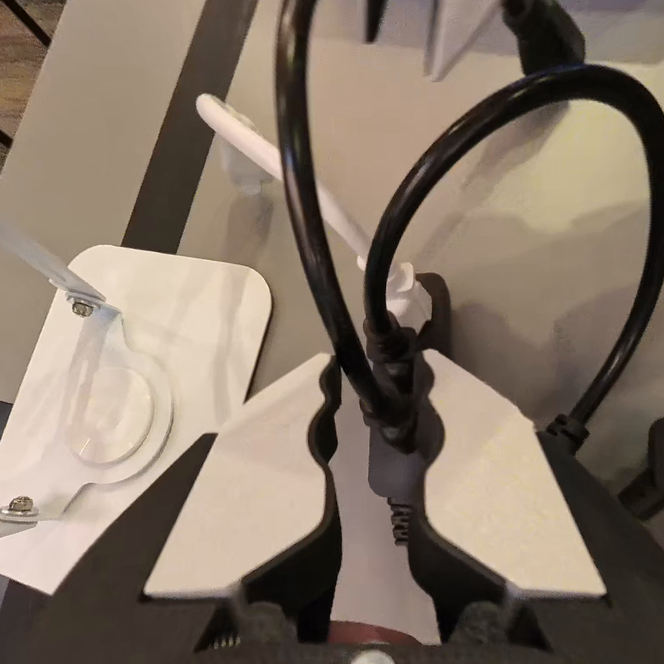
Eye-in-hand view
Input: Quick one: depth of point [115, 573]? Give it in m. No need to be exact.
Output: About 0.06 metres.
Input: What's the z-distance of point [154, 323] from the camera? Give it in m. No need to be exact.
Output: Depth: 0.29 metres.
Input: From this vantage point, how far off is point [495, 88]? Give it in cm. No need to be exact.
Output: Somewhere near 28 centimetres.
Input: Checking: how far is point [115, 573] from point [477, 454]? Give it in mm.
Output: Around 67 millimetres.
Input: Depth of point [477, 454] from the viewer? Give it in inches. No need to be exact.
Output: Point [477, 454] sits about 3 inches away.
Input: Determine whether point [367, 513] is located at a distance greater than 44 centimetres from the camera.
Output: no
